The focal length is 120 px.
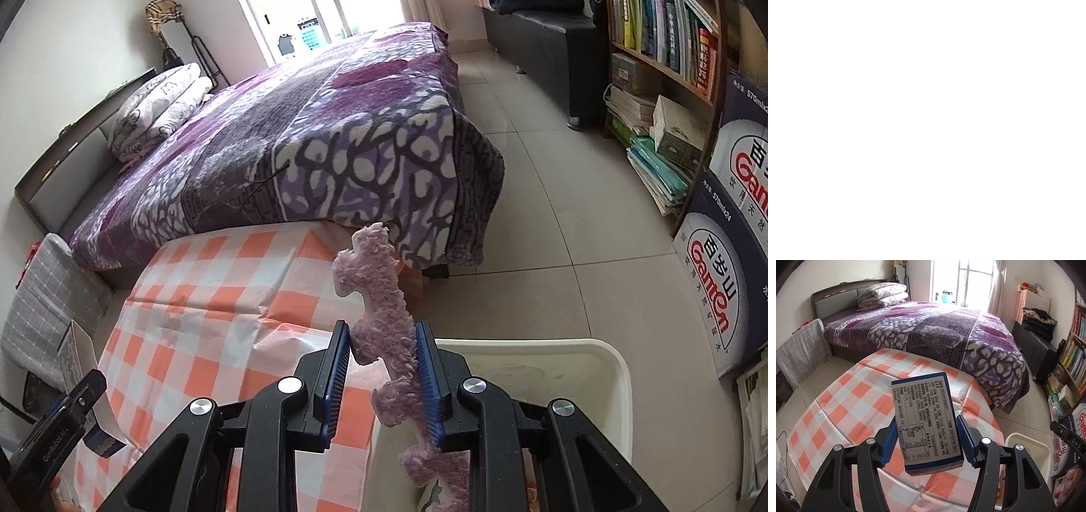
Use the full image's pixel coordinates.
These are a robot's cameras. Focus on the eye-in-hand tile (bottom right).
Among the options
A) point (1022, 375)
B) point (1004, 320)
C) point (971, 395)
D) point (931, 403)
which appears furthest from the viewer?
point (1004, 320)

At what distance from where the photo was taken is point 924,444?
0.094 m

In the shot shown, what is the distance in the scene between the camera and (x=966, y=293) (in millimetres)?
1703

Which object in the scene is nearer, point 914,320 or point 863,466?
point 863,466

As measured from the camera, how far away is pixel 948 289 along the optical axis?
6.139 ft

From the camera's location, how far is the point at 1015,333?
1.494 meters

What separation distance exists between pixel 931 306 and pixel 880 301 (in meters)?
0.708

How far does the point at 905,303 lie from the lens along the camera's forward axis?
1.395 metres

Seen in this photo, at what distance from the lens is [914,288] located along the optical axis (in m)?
1.895

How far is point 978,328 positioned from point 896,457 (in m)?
0.708

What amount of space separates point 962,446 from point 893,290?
1925 mm

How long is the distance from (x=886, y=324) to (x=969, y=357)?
50.5 centimetres

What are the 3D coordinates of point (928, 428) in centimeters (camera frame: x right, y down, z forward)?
(-0.1, 3.5, 9.8)

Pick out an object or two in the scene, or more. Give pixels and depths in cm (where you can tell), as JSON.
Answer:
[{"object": "grey checked cushion", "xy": [801, 351]}, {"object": "orange-checked table", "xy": [853, 399], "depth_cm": 32.3}, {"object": "purple cover", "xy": [931, 333], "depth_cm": 47.9}]

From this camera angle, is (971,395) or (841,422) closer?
(841,422)

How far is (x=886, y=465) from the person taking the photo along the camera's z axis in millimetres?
209

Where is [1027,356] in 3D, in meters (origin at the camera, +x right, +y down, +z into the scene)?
(1.179, -0.377, 1.023)

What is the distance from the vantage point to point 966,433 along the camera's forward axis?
3.29 inches
